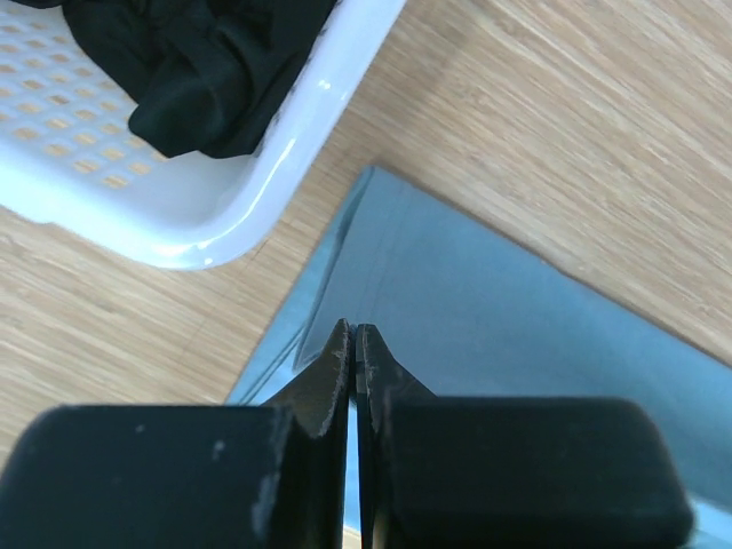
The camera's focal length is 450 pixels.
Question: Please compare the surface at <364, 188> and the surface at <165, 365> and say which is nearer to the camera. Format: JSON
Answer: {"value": "surface at <364, 188>"}

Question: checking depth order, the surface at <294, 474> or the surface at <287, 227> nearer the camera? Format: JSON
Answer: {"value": "surface at <294, 474>"}

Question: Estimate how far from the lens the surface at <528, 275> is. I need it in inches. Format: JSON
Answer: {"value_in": 9.9}

